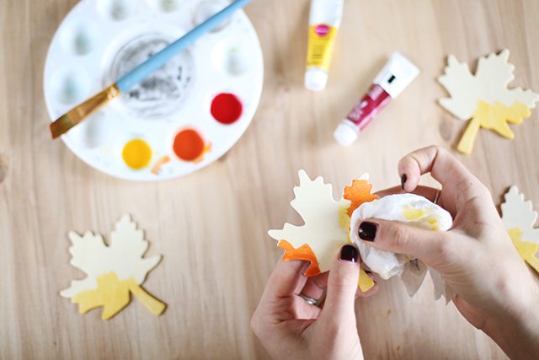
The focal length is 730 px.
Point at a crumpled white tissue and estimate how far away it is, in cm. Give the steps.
Position in the image: (400, 261)
Edges: (384, 196), (436, 299)
Size in the image = √((436 - 384)² + (299 - 196)²) = 115 px
True size ≈ 7.2 cm
Distance from the camera = focal length · true size / size in the image = 730 · 7.2 / 115 = 45.7 cm
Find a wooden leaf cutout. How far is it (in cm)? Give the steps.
Position in the image: (321, 224)
Edges: (307, 276), (331, 185)
Size in the image = √((331 - 307)² + (276 - 185)²) = 94 px
True size ≈ 6.3 cm
Distance from the camera = focal length · true size / size in the image = 730 · 6.3 / 94 = 48.9 cm
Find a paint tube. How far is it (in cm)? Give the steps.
Position in the image: (376, 97)
Edges: (338, 142), (408, 60)
Size in the image = √((408 - 338)² + (142 - 60)²) = 108 px
True size ≈ 8.4 cm
Distance from the camera = focal length · true size / size in the image = 730 · 8.4 / 108 = 56.8 cm
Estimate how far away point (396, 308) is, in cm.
56.7
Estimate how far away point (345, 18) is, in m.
0.595
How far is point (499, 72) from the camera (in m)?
0.587
